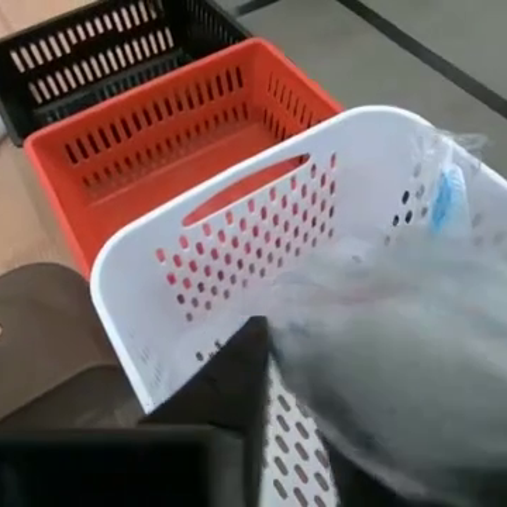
Input: If the camera panned right, would the white basket at (175, 272)'s distance from the centre of the view grow?
Output: yes
Input: With the gripper at the image centre, which of its sides is less likely to bump the white basket at (175, 272), left or right?
Output: right
Input: To centre the orange bin at (137, 148), which direction would be counterproductive to pan, left or right?
Output: right
